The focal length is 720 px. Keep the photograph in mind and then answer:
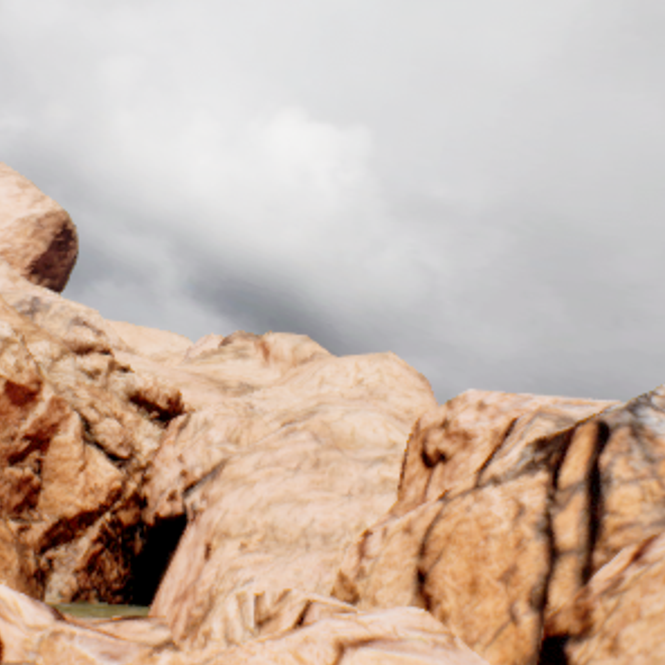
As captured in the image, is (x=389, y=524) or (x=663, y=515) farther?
(x=389, y=524)

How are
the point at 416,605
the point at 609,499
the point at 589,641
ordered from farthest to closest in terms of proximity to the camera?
the point at 416,605 → the point at 609,499 → the point at 589,641

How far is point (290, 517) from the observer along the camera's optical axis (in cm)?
2589

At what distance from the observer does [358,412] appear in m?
32.8

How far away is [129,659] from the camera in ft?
67.1

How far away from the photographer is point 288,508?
26.4m

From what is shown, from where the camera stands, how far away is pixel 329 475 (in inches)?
1117

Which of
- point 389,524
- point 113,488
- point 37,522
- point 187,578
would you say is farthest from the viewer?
point 113,488

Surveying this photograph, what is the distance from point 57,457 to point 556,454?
21473mm

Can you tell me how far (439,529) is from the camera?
20.5 m

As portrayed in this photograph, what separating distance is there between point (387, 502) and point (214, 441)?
28.8ft

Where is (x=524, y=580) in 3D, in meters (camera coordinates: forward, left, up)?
(17.26, -3.98, -5.10)

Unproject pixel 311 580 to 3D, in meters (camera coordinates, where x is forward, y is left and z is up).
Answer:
(23.08, 0.83, -7.08)

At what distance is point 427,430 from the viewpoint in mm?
27081

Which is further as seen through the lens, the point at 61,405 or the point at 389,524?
the point at 61,405

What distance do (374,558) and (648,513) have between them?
8563 millimetres

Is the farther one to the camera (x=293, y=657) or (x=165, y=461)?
(x=165, y=461)

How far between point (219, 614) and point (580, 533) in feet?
34.4

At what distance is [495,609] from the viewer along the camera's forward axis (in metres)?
17.5

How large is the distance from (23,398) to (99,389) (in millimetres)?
6607

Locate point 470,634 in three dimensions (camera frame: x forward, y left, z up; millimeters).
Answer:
(17813, -2886, -6423)

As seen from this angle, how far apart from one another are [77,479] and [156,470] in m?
3.72

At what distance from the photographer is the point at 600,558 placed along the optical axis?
1605 centimetres
